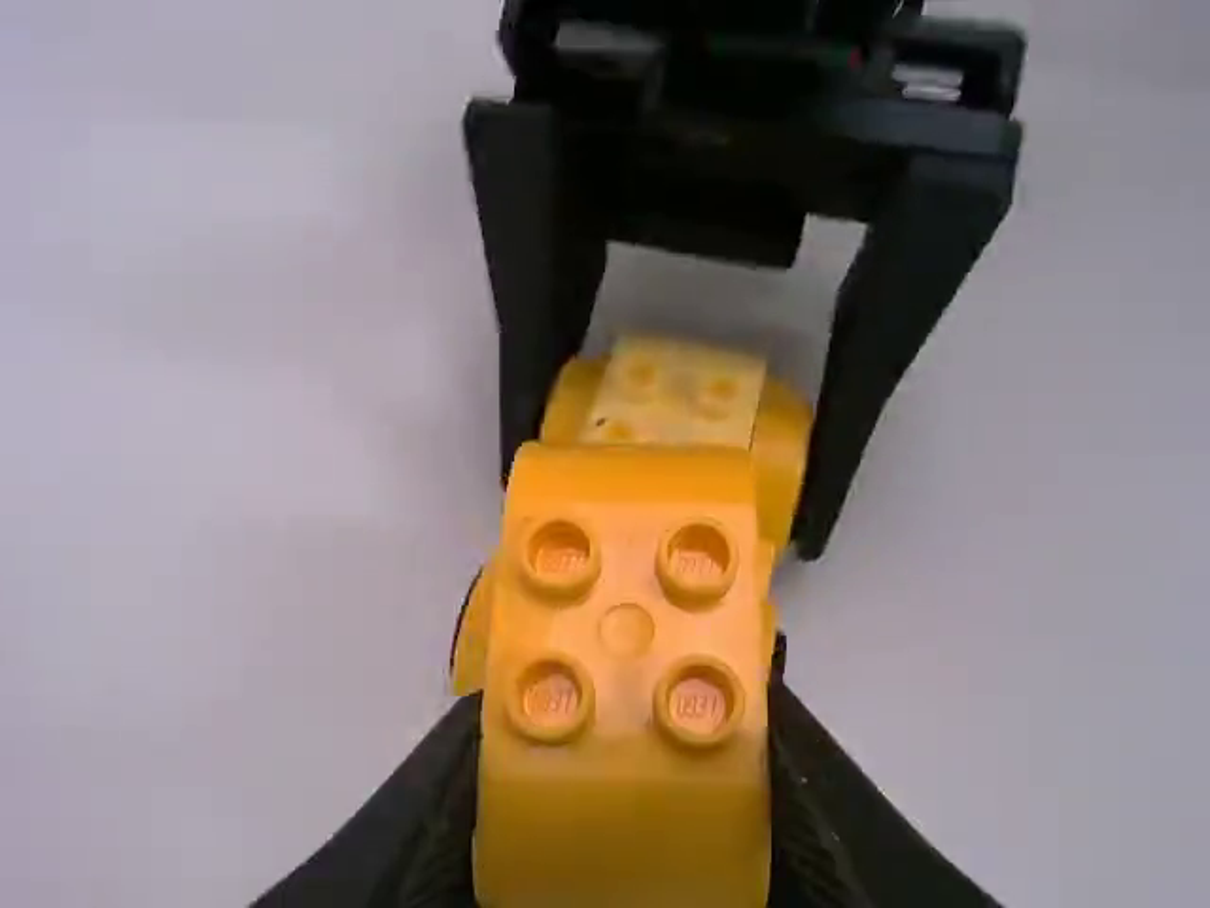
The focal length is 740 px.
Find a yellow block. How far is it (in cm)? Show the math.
Position in the image: (624, 776)
Endpoints: (486, 674), (766, 680)
Size in pixels = sqrt((766 - 486)^2 + (680 - 674)^2) = 280 px
Real size ≈ 3.2 cm
Depth = focal length * real size / size in pixels = 740 * 3.2 / 280 = 8.5 cm
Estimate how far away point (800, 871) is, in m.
0.07
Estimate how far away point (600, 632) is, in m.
0.09
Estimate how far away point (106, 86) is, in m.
0.30
